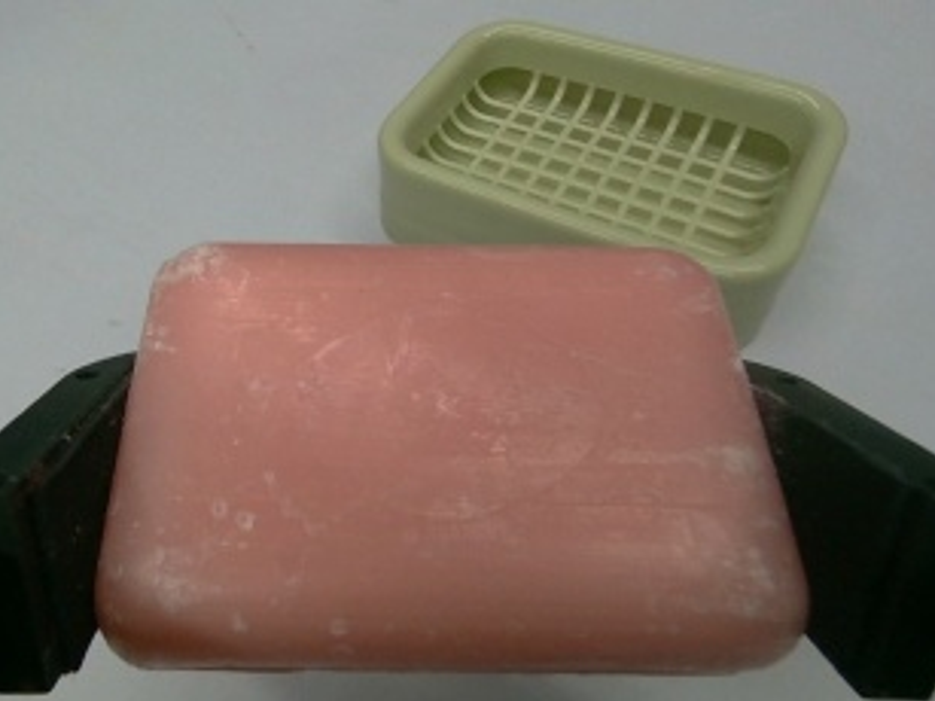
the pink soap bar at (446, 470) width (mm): 49
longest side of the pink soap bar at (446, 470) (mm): 72
